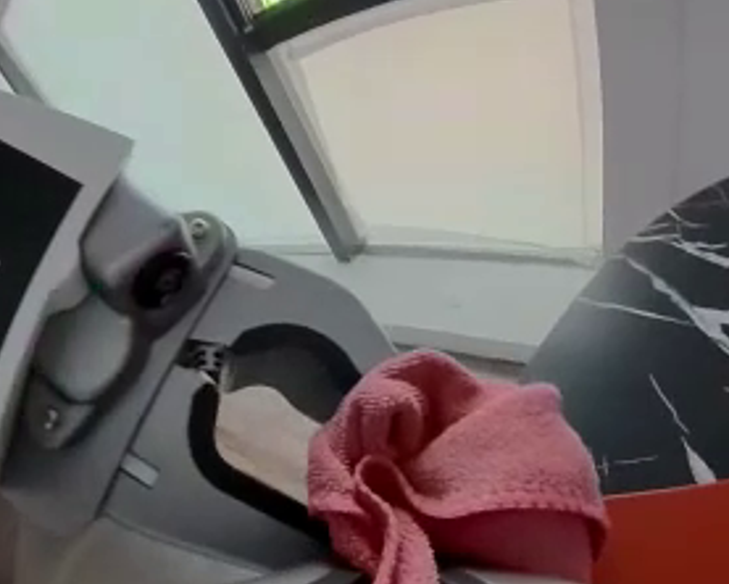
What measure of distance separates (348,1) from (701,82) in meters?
0.757

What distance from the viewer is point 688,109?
1.442 ft

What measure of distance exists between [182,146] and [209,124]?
0.261 m

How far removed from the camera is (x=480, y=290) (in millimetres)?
1146

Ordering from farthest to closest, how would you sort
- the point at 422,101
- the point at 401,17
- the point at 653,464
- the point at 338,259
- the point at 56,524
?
the point at 338,259 → the point at 422,101 → the point at 401,17 → the point at 653,464 → the point at 56,524

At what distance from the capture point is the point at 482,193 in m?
1.112

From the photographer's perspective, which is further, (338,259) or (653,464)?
(338,259)

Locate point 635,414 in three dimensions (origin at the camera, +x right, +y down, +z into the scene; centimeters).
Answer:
(11.9, 5.0, 14.7)

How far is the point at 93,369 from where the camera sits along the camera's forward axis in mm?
94

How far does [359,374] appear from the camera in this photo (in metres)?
0.133

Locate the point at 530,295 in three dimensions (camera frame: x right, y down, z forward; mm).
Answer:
(460, 2, 1059)

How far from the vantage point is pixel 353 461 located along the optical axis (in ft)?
0.354

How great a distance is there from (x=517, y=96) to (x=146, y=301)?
97.9 cm

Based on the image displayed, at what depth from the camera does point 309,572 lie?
0.271 ft

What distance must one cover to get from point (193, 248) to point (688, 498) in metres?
0.171

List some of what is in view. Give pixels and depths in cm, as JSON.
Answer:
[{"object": "pink cloth", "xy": [432, 464], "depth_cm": 10.0}]

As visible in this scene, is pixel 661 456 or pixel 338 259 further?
pixel 338 259

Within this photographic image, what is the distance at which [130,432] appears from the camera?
101 millimetres
